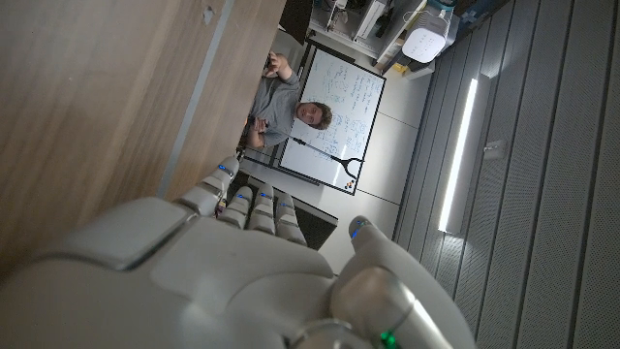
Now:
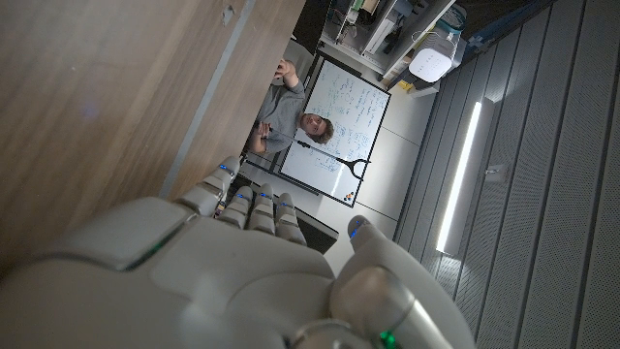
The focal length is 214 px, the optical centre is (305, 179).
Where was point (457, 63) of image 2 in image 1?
[451, 41]
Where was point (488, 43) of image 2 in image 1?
[482, 17]
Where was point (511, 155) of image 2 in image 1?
[508, 130]
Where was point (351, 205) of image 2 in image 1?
[352, 192]
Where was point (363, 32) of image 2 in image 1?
[354, 16]
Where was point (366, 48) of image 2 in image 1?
[358, 33]
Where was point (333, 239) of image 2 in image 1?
[334, 226]
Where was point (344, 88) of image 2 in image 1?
[338, 76]
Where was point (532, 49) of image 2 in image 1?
[526, 21]
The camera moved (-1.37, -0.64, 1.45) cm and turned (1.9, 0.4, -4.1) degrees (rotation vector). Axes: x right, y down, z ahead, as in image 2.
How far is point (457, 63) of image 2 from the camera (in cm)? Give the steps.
Same point in image 1: (451, 41)
Lens distortion: small, but non-square pixels can throw off triangulation
Depth by eye ≈ 200.7 cm
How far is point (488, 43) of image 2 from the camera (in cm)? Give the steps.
Same point in image 1: (482, 17)
Lens distortion: small, but non-square pixels can throw off triangulation
Depth by eye ≈ 209.6 cm
